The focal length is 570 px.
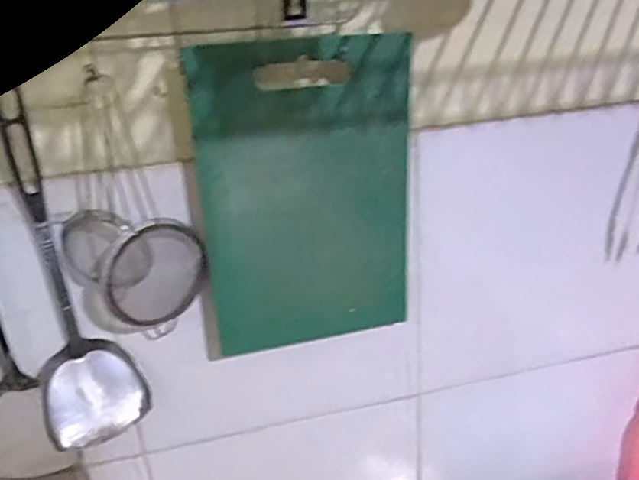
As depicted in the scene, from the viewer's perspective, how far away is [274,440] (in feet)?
2.66

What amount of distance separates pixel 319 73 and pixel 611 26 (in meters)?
0.28

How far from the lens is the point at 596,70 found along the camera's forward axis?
56.7cm

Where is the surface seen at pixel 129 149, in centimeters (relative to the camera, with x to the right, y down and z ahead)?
(-15.5, -7.4, 46.9)

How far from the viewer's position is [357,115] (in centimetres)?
49.6

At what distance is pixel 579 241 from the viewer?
0.64 meters

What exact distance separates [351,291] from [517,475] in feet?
1.56

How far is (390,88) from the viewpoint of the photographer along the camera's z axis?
49.2 cm

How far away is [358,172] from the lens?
1.695 feet

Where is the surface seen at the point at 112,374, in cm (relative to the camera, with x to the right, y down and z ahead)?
(-19.4, 12.6, 53.8)

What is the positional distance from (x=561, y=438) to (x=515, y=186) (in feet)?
1.41

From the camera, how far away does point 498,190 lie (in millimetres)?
600

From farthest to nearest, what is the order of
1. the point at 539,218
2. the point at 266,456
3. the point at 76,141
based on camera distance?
the point at 266,456 > the point at 539,218 > the point at 76,141

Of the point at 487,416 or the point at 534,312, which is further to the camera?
the point at 487,416

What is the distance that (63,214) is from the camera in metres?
0.49

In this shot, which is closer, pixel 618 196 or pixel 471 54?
pixel 471 54

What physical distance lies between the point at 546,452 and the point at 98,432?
2.047 feet

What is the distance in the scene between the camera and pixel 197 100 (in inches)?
17.81

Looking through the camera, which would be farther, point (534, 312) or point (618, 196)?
point (534, 312)

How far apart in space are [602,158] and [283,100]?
1.112 feet

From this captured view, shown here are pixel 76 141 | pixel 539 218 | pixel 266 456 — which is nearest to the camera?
pixel 76 141

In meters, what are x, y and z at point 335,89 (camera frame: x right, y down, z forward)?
(0.013, -0.126, 0.479)

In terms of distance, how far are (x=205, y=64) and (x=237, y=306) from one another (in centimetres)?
21.3
